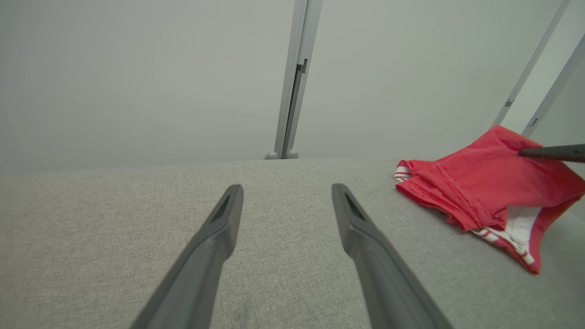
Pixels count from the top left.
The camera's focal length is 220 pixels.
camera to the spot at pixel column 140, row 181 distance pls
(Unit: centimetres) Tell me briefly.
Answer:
26.4 cm, roughly.
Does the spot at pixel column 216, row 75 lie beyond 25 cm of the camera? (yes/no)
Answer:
Yes.
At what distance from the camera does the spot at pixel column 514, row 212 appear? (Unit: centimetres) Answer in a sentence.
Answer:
It's about 27.2 cm away.
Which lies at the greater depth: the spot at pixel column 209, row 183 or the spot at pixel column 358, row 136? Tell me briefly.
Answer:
The spot at pixel column 358, row 136, I'd say.
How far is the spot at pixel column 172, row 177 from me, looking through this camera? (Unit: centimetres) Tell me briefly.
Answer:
28.3 cm.
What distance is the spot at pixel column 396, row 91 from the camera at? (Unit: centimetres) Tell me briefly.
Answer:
72.9 cm.
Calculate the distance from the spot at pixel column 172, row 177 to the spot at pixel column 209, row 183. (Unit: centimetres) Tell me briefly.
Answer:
Approximately 5.0 cm.
